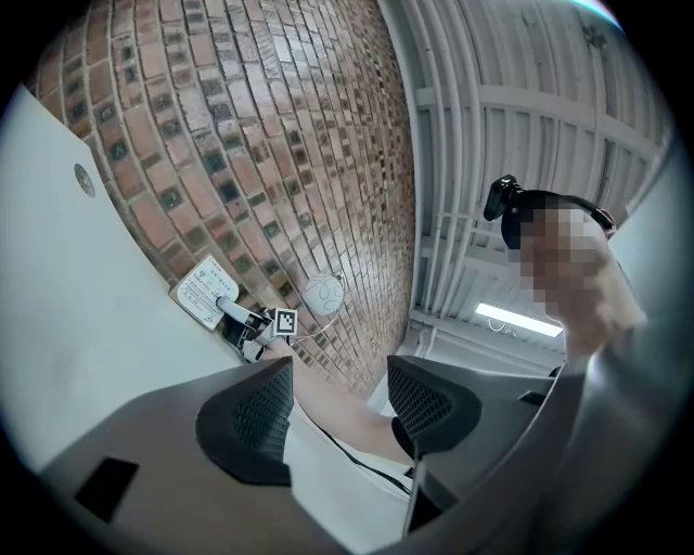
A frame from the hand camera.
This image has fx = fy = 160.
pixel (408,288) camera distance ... 2.065 m.
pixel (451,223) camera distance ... 1.442 m.
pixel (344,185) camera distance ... 0.619 m.
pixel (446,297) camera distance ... 2.227 m.
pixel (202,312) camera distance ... 0.276 m.
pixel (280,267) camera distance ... 0.498 m.
